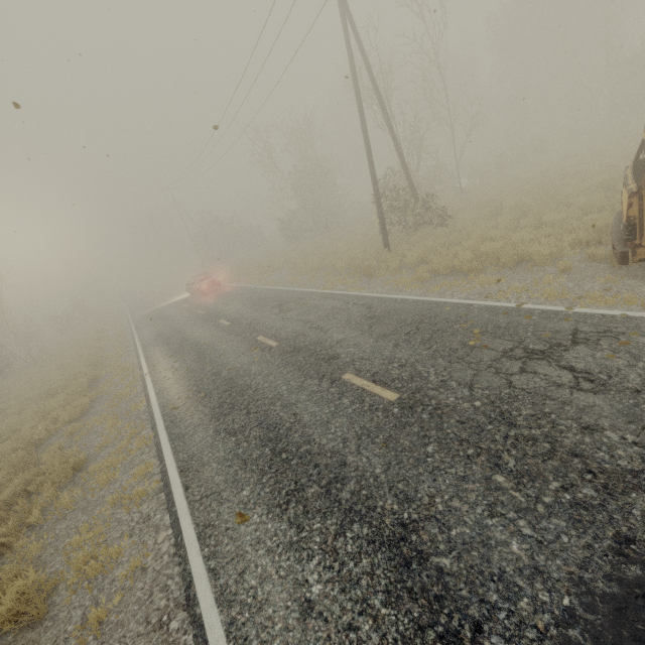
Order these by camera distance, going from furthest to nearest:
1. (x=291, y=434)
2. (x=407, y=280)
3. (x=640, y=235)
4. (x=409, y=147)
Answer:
(x=409, y=147)
(x=407, y=280)
(x=640, y=235)
(x=291, y=434)

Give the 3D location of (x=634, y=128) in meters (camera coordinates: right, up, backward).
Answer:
(18.57, 11.55, -19.20)

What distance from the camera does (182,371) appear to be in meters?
10.8

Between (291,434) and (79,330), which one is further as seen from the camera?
(79,330)

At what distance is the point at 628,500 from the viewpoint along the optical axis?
295 cm

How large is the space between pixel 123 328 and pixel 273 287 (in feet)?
53.2

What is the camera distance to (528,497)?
3291 mm

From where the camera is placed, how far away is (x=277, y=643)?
10.0 feet

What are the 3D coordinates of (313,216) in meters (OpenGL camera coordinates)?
(-0.85, 10.51, -31.89)

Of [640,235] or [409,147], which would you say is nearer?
[640,235]

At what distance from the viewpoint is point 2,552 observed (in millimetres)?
6180

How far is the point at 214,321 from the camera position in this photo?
15.2 m

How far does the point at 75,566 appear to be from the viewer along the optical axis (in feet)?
16.6

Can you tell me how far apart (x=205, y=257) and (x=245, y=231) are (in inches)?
323

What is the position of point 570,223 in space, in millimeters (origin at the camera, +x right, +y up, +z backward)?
(7872, 3145, -10219)

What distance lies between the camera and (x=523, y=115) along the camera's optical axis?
3136 cm

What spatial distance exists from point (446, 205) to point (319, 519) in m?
20.2

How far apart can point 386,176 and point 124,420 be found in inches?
796

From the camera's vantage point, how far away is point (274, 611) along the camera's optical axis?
10.9 feet

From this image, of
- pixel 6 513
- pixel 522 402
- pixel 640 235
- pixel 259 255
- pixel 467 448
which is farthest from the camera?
pixel 259 255
